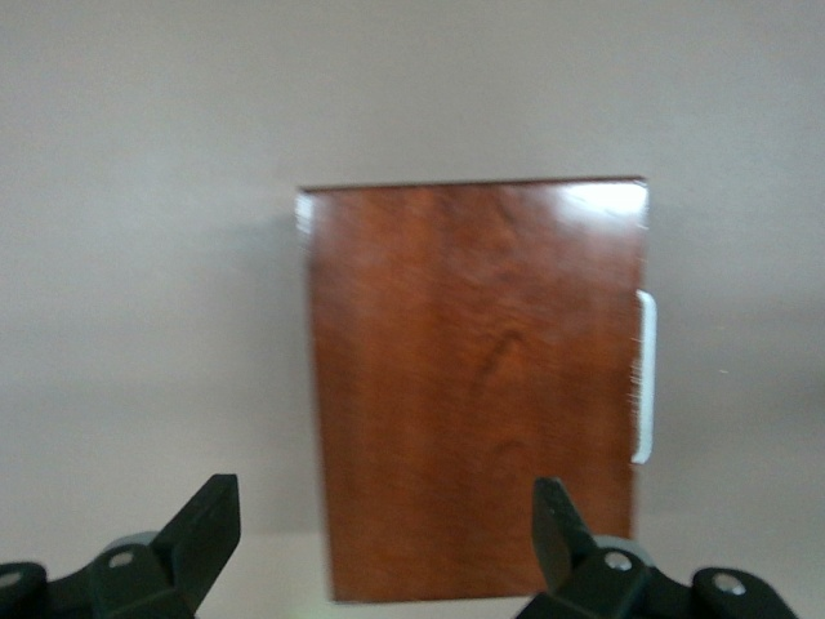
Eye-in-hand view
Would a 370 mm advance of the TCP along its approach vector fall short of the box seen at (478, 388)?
no

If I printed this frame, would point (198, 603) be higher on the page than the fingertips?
no

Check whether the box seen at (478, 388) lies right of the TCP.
yes

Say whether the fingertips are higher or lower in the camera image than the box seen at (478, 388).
lower

